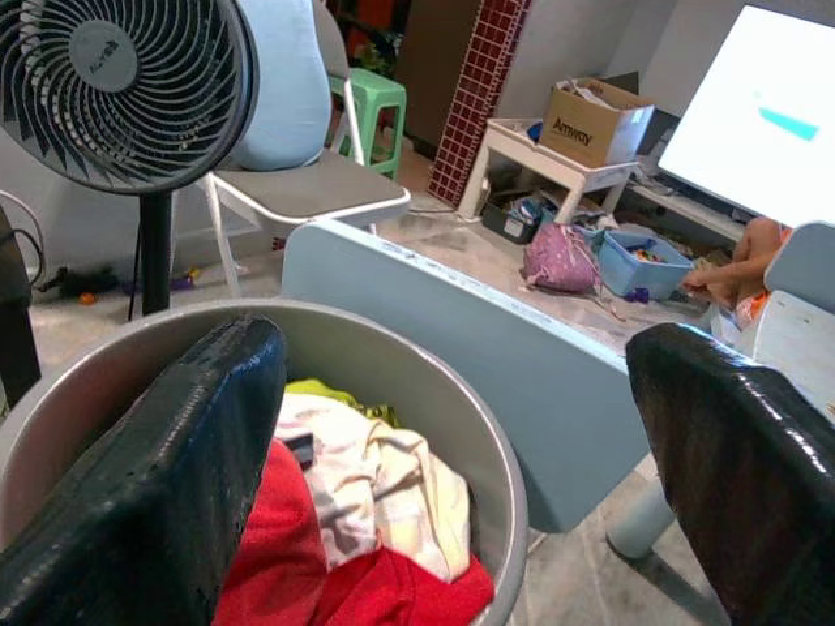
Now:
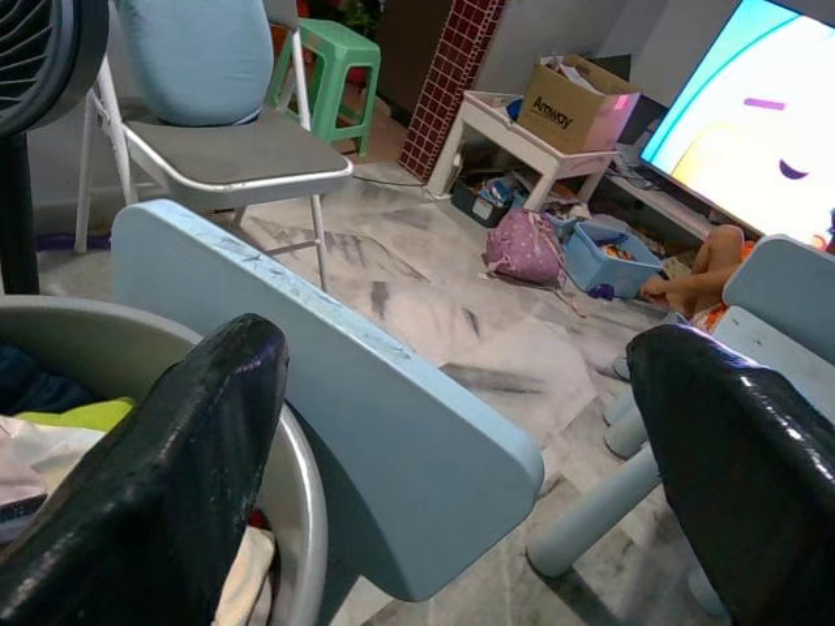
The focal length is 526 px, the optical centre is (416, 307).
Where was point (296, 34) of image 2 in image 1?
[347, 82]
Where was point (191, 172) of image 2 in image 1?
[279, 209]
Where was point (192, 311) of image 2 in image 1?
[359, 305]
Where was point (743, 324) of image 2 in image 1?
[789, 305]
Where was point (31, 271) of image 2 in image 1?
[163, 303]
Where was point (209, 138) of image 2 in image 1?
[285, 180]
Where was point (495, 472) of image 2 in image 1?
[634, 404]
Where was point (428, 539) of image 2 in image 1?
[575, 473]
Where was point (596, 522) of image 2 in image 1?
hidden
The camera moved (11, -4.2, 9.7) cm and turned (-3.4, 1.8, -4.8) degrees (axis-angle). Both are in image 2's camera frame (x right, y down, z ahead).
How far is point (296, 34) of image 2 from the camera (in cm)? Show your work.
In image 1: (347, 82)
Lens distortion: small
With the camera's turn undone = (347, 82) rotated by (3.4, -1.8, 4.8) degrees = (349, 37)
Shift in x = 349 − 296 = 53 px
Pixels from centre = 349 − 416 = -67 px
Depth = (focal length × move right − pixels from centre × move ahead) ÷ shift = (526 × 11 − (-67) × 9.7) ÷ 53 = (5786 − (-649.9)) ÷ 53 = 6435.9 ÷ 53 = 121.4 cm
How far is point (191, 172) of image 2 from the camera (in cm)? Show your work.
In image 1: (279, 209)
Lens distortion: small
With the camera's turn undone = (279, 209) rotated by (3.4, -1.8, 4.8) degrees = (269, 163)
Shift in x = 269 − 191 = 78 px
Pixels from centre = 269 − 416 = -147 px
Depth = (focal length × move right − pixels from centre × move ahead) ÷ shift = (526 × 11 − (-147) × 9.7) ÷ 78 = (5786 − (-1425.9)) ÷ 78 = 7211.9 ÷ 78 = 92.5 cm
